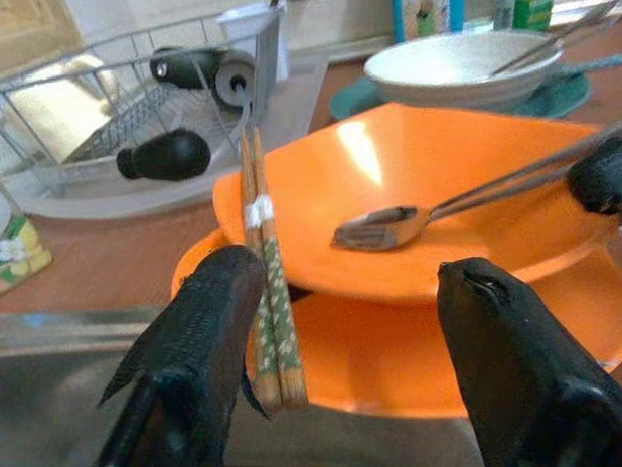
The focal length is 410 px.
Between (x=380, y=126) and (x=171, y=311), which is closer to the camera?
(x=171, y=311)

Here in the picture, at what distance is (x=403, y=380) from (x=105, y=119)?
0.397 metres

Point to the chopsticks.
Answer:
(269, 285)

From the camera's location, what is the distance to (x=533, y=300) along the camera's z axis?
0.074 meters

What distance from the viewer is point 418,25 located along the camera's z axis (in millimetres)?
573

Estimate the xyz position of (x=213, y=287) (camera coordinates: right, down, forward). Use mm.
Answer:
(-19, 10, 78)

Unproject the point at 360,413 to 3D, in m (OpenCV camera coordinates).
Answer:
(0.019, 0.069, 0.154)

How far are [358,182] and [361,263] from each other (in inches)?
2.63

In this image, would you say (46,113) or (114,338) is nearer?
(114,338)

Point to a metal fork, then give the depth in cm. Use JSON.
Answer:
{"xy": [390, 225], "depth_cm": 24.1}

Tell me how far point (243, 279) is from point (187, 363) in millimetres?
30

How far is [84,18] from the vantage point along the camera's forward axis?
603 mm

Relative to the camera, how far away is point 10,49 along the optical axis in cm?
48.5

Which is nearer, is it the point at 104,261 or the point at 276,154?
the point at 276,154

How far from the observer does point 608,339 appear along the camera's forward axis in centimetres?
15.5

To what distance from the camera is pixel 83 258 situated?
330mm

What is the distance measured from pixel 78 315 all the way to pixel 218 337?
245 mm

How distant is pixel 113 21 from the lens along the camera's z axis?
66.6cm

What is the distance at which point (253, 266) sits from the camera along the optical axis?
0.327 feet
